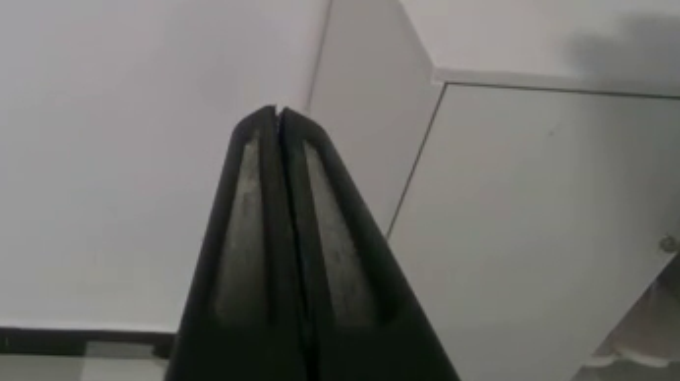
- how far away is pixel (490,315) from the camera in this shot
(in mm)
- 576 millimeters
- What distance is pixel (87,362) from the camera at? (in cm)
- 99.1 centimeters
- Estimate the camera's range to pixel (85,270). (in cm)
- 87.9 centimeters
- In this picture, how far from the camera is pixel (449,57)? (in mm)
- 397 millimeters
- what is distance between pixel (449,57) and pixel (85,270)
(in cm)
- 67.3 centimeters
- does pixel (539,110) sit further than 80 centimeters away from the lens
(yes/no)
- No
